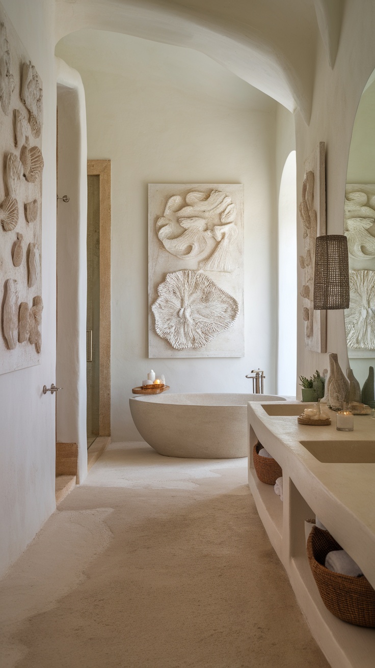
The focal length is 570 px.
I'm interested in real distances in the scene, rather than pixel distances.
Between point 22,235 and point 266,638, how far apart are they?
1857mm

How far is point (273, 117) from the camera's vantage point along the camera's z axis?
5.55m

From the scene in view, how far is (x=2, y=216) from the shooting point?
2254 mm

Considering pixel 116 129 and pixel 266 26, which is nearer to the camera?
pixel 266 26

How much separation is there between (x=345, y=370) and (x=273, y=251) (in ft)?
9.38

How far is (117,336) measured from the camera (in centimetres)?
550

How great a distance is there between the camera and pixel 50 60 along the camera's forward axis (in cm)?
322

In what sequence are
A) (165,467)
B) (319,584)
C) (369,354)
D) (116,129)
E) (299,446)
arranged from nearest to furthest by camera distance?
(319,584), (299,446), (369,354), (165,467), (116,129)

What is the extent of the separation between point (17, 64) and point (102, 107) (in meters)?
3.20

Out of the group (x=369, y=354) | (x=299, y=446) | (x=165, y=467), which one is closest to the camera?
(x=299, y=446)

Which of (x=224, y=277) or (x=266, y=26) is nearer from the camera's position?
(x=266, y=26)

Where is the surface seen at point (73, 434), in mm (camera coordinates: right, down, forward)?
(-790, 691, 3947)

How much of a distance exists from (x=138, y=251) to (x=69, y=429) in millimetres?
2176

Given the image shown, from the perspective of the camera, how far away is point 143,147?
5.54 m

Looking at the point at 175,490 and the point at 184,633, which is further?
the point at 175,490

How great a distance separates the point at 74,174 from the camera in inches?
158

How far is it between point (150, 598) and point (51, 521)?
3.53 ft

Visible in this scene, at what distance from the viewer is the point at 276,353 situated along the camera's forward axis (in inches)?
219

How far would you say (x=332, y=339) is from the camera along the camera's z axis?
3189mm

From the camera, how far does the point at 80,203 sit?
402 cm

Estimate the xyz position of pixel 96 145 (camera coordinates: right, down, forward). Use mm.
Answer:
(-881, -1814, 5508)

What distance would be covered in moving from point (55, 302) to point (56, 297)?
2.28ft

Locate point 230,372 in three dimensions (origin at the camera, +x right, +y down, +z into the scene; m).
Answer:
(0.42, 0.37, 5.55)
